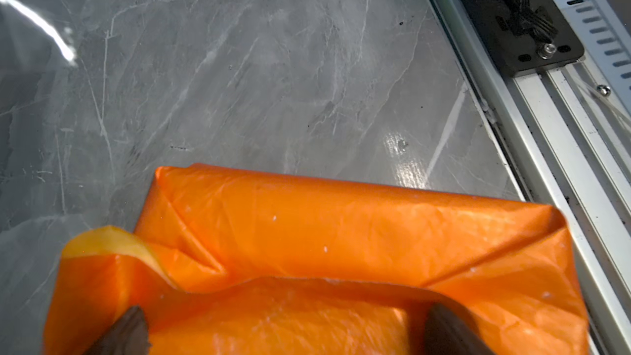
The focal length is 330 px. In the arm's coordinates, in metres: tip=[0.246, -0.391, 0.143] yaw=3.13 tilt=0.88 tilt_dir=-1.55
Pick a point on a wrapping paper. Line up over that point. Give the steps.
Wrapping paper: pixel (353, 259)
Spot straight below the gripper: (289, 323)
Offset right in the image ~ 0.020 m
Offset up in the image ~ 0.016 m
Image right, in the arm's axes = (cos(yaw), sin(yaw)) = (cos(3.13), sin(3.13)) = (-1.000, 0.012)
Image up, in the arm's axes = (-sin(yaw), cos(yaw)) = (-0.012, -1.000)
Move = offset right * image right + offset up * image up = 0.020 * (-1.000, 0.012) + 0.016 * (-0.012, -1.000) = (-0.020, -0.016) m
Target = tip + move = (0.246, -0.391) + (-0.020, -0.016) = (0.226, -0.407) m
Length of the move = sqrt((-0.020)**2 + (-0.016)**2) = 0.026 m
Lined up already (within 0.02 m)? 0.026 >= 0.02, so no
